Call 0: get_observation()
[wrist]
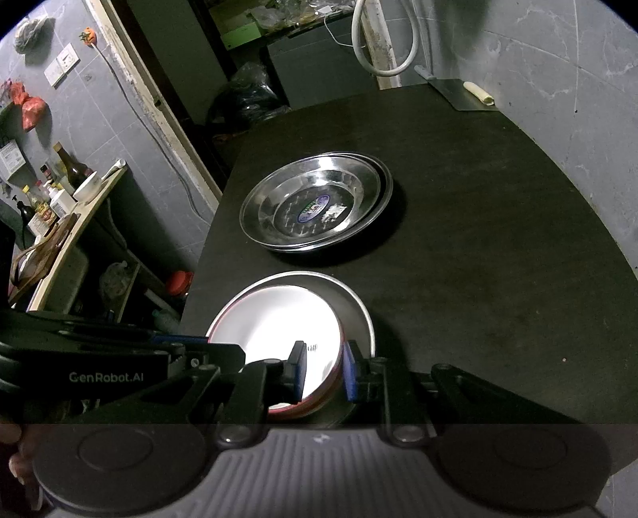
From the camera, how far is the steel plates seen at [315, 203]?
33.2 cm.
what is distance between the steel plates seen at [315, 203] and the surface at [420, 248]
13.2 cm.
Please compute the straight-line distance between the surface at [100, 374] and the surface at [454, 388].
11.6 cm.
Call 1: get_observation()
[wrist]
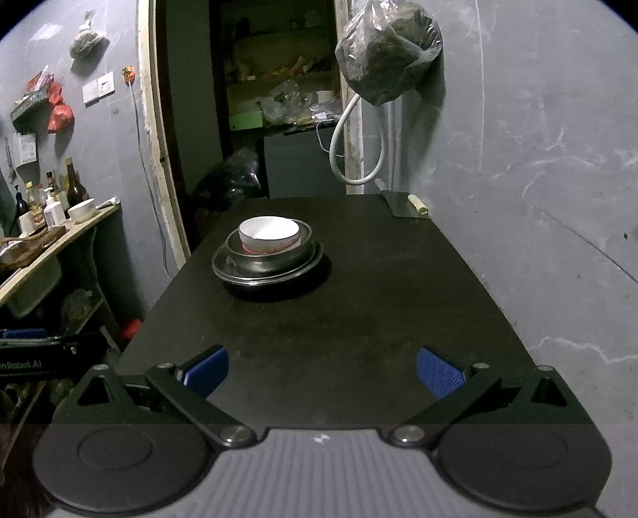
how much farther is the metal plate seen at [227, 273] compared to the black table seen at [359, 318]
5.2 cm.
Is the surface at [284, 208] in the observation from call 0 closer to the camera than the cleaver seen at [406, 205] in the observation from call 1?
Yes.
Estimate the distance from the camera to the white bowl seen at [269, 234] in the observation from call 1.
39.7 cm.
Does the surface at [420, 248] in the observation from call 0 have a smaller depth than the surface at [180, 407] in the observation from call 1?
No.
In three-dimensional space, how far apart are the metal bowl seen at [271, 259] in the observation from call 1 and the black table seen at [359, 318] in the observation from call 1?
13.6 cm.
